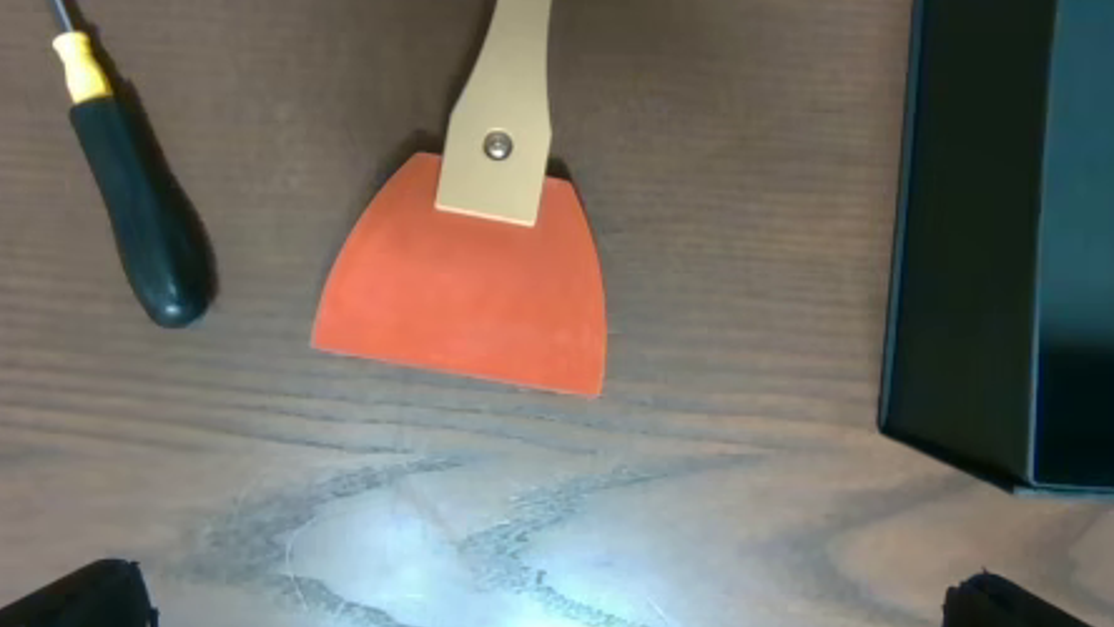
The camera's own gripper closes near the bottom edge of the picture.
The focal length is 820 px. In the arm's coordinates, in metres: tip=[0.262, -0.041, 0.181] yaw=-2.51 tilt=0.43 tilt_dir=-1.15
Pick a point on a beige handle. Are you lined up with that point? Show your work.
Beige handle: pixel (500, 126)
Going straight down, the gripper lands at: (496, 401)
Error right in the image ≈ -0.001 m
Error up in the image ≈ 0.092 m
Image right, in the arm's axes = (cos(yaw), sin(yaw)) = (cos(-2.51), sin(-2.51)) = (-0.807, -0.590)
Image up, in the arm's axes = (-sin(yaw), cos(yaw)) = (0.590, -0.807)
Move = error right × image right + error up × image up = -0.001 × (-0.807, -0.590) + 0.092 × (0.590, -0.807) = (0.055, -0.074) m
Goal = tip + move = (0.262, -0.041) + (0.055, -0.074) = (0.317, -0.115) m
Length of the move = √(0.055² + (-0.074)²) = 0.092 m
Lined up (within 0.02 m)? 0.092 ≥ 0.02, so no
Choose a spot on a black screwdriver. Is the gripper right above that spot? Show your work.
Black screwdriver: pixel (164, 252)
Going straight down, the gripper lands at: (496, 401)
Error right in the image ≈ -0.106 m
Error up in the image ≈ 0.049 m
Image right, in the arm's axes = (cos(yaw), sin(yaw)) = (cos(-2.51), sin(-2.51)) = (-0.807, -0.590)
Image up, in the arm's axes = (-sin(yaw), cos(yaw)) = (0.590, -0.807)
Move = error right × image right + error up × image up = -0.106 × (-0.807, -0.590) + 0.049 × (0.590, -0.807) = (0.114, 0.023) m
Goal = tip + move = (0.262, -0.041) + (0.114, 0.023) = (0.376, -0.018) m
Length of the move = √(0.114² + 0.023²) = 0.116 m
Lined up (within 0.02 m)? 0.116 ≥ 0.02, so no
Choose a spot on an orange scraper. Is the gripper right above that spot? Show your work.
Orange scraper: pixel (465, 277)
Going straight down, the gripper lands at: (496, 401)
Error right in the image ≈ -0.012 m
Error up in the image ≈ 0.043 m
Image right, in the arm's axes = (cos(yaw), sin(yaw)) = (cos(-2.51), sin(-2.51)) = (-0.807, -0.590)
Image up, in the arm's axes = (-sin(yaw), cos(yaw)) = (0.590, -0.807)
Move = error right × image right + error up × image up = -0.012 × (-0.807, -0.590) + 0.043 × (0.590, -0.807) = (0.035, -0.028) m
Goal = tip + move = (0.262, -0.041) + (0.035, -0.028) = (0.297, -0.069) m
Length of the move = √(0.035² + (-0.028)²) = 0.045 m
Lined up (within 0.02 m)? 0.045 ≥ 0.02, so no
